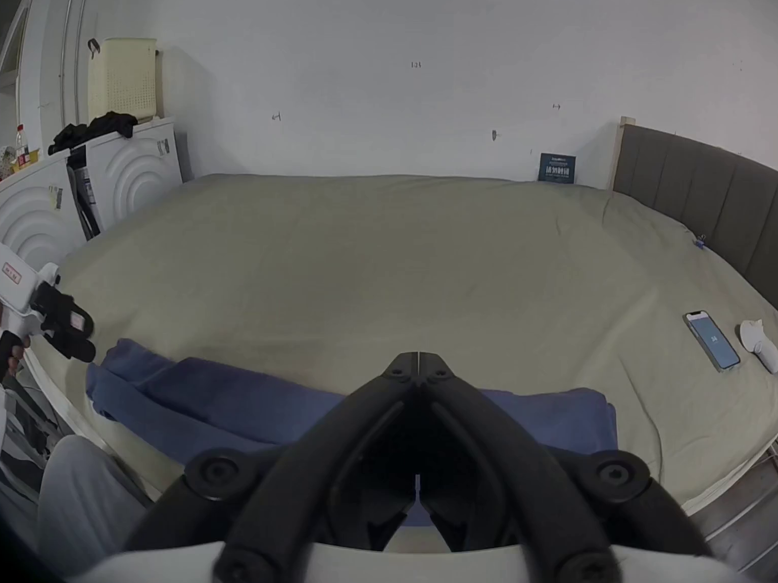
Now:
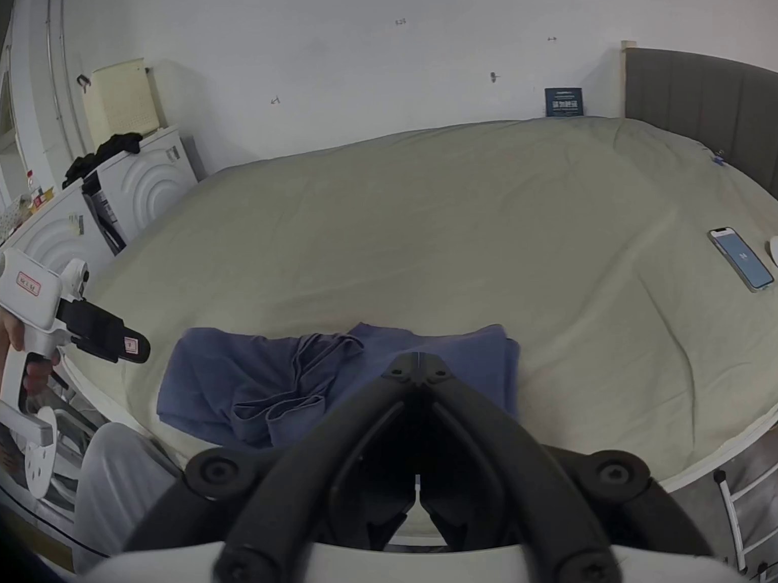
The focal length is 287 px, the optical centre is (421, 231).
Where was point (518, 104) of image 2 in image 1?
[514, 164]
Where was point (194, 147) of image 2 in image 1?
[186, 145]
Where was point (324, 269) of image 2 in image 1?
[315, 314]
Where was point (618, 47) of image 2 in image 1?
[617, 122]
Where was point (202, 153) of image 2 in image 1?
[192, 153]
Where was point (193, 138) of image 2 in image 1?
[186, 135]
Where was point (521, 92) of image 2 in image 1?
[518, 153]
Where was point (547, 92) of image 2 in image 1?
[543, 156]
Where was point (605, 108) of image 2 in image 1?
[595, 179]
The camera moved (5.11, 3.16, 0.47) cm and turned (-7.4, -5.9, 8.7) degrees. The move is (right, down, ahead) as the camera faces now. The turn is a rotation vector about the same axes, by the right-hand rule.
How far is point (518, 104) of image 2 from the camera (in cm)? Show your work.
In image 1: (514, 164)
Lens distortion: too large to triangulate
Depth by eye ~ 110.2 cm
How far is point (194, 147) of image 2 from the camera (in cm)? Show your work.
In image 1: (186, 145)
Lens distortion: too large to triangulate
Depth by eye ~ 127.3 cm
